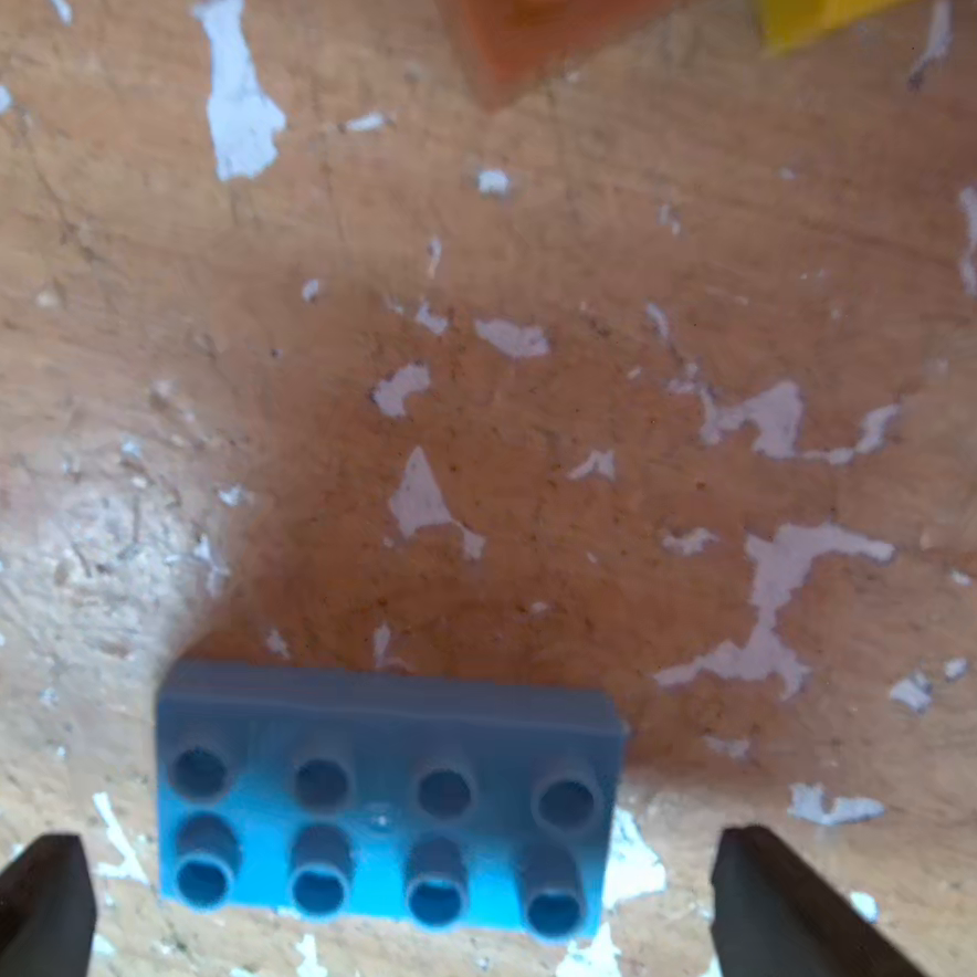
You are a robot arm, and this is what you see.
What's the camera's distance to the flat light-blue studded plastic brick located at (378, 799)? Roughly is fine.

10 cm.

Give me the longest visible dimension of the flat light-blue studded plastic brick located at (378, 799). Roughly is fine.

6 cm.

